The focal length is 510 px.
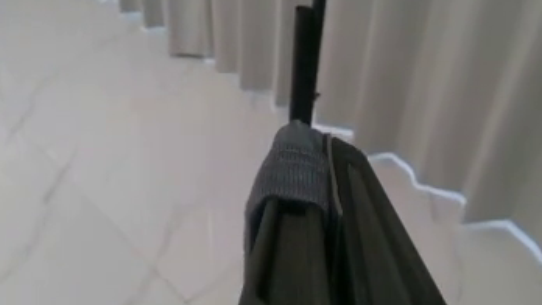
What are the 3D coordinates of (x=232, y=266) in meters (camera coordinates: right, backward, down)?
(-0.100, -1.306, 0.299)

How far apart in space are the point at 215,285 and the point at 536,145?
2.911ft

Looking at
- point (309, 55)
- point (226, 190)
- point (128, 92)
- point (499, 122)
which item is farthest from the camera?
point (128, 92)

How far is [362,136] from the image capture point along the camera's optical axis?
164.4 centimetres

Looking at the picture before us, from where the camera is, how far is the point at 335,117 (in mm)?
1760

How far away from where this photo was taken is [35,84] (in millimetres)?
1928

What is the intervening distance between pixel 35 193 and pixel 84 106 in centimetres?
46.4

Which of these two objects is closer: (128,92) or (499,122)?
(499,122)

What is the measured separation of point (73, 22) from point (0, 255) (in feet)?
4.533

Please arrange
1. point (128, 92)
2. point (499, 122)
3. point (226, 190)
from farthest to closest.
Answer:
point (128, 92) > point (226, 190) > point (499, 122)

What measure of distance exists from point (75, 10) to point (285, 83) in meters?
1.255

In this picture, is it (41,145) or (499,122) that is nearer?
(499,122)

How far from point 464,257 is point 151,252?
0.848 metres

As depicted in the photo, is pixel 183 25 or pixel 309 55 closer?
pixel 309 55

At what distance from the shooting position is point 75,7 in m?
2.473

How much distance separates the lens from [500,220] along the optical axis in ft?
4.659

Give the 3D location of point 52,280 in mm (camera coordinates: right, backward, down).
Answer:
(-543, -1237, 319)

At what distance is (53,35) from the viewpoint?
2.249 meters

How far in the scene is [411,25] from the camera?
1.398 m

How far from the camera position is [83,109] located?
71.60 inches

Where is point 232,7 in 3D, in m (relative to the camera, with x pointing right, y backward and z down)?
(-0.140, -1.859, -0.535)

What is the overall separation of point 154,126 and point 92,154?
0.779ft

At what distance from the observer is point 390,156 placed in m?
1.658
